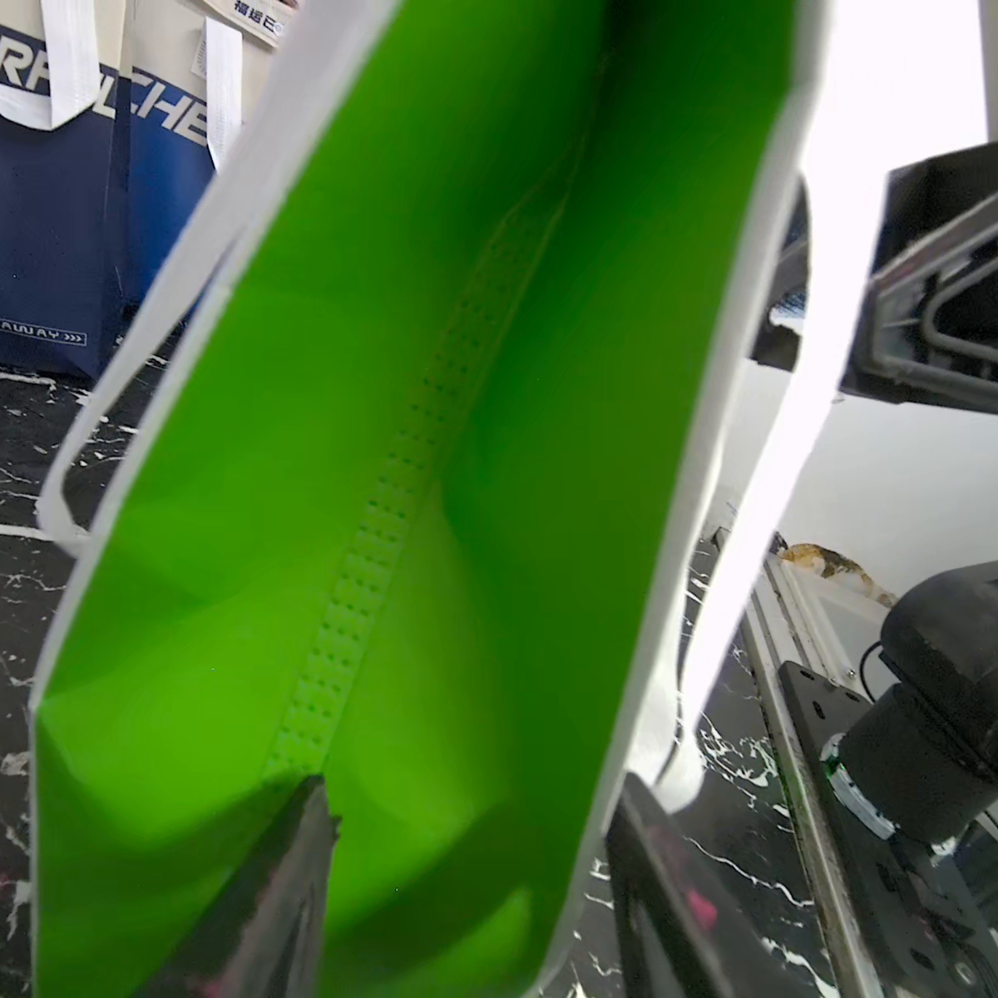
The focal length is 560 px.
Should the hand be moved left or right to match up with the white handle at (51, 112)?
Left, I think.
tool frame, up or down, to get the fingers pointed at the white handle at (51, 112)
It's up.
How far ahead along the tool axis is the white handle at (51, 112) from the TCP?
Around 11.6in to go.
